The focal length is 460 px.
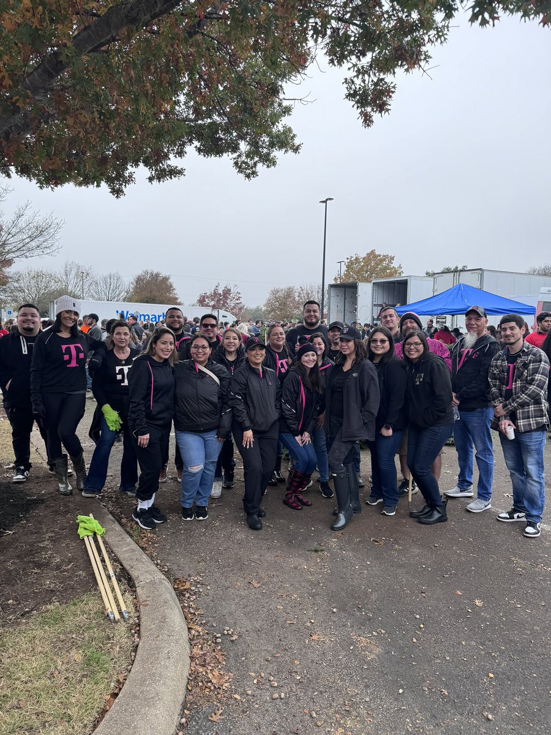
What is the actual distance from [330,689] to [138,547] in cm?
190

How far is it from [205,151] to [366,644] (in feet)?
24.5

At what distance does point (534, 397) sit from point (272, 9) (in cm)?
400

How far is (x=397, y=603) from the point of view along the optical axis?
3303 mm

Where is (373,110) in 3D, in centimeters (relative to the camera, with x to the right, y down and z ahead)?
(103, -268, 485)

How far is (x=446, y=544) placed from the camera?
4.18 m

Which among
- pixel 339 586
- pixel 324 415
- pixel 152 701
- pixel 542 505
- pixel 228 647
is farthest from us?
pixel 324 415

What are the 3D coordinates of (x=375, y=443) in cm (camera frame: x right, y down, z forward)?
(107, 81, 495)

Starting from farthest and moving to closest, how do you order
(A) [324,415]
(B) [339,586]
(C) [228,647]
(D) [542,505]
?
(A) [324,415] → (D) [542,505] → (B) [339,586] → (C) [228,647]

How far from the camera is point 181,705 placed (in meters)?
2.34

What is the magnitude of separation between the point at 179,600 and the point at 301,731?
127 centimetres

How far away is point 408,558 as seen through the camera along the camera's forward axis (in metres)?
3.91

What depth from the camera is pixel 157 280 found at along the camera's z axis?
4706 cm

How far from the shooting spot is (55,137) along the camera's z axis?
12.4 feet

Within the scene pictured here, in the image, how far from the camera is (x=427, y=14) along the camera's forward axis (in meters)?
3.69

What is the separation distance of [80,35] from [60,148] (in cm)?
101

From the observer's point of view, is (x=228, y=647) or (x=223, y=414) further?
(x=223, y=414)

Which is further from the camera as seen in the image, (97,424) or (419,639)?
(97,424)

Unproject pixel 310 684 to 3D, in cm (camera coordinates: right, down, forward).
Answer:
(19, 173, 254)

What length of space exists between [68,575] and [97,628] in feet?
2.36

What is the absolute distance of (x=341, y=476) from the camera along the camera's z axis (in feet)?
14.8

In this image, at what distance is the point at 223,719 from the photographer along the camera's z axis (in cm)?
229

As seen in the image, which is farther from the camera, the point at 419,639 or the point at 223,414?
the point at 223,414
